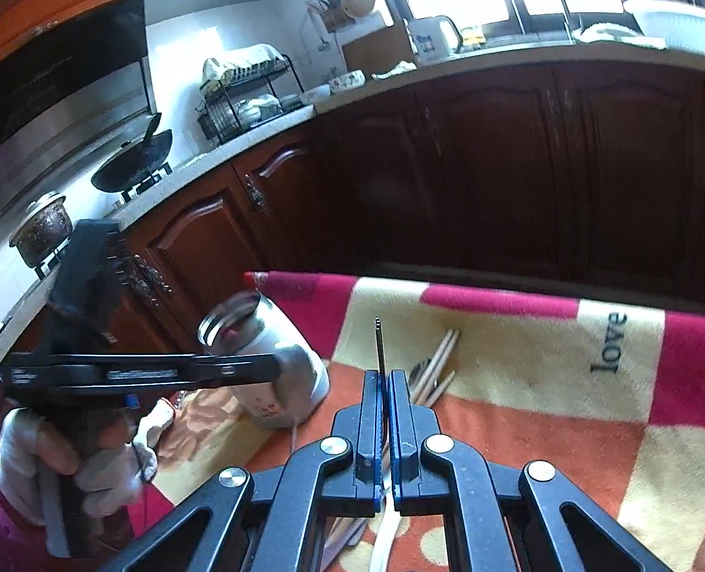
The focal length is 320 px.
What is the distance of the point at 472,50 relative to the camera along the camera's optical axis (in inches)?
38.34

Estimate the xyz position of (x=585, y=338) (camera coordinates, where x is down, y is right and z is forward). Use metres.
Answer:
(0.043, 0.194, 0.219)

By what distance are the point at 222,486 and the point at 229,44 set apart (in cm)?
185.6

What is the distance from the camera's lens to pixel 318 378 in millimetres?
341

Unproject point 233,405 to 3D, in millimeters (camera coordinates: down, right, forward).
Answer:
(156, -160, 390)

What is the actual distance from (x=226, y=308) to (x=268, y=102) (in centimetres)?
127.4

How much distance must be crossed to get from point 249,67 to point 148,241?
0.951m

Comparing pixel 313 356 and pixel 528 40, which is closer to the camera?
pixel 313 356

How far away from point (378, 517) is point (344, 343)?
209mm

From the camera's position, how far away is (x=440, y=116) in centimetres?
81.6

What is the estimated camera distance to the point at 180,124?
1.182m

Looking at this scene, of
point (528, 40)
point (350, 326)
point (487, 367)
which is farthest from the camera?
point (528, 40)

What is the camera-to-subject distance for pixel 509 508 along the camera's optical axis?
2.34 inches

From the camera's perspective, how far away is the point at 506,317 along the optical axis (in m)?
0.273

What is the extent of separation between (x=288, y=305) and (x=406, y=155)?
28.59 inches

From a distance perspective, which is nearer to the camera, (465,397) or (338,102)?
(465,397)

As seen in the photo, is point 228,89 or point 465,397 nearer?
point 465,397

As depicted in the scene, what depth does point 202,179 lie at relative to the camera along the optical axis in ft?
2.716

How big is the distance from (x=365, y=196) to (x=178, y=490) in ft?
3.627

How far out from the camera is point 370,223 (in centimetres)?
127.7

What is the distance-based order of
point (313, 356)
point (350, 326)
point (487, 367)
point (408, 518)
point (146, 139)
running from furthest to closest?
1. point (146, 139)
2. point (350, 326)
3. point (313, 356)
4. point (487, 367)
5. point (408, 518)

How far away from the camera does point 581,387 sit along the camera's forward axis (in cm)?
20.8

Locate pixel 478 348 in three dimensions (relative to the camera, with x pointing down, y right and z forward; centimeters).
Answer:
(5.8, 11.8, 28.5)
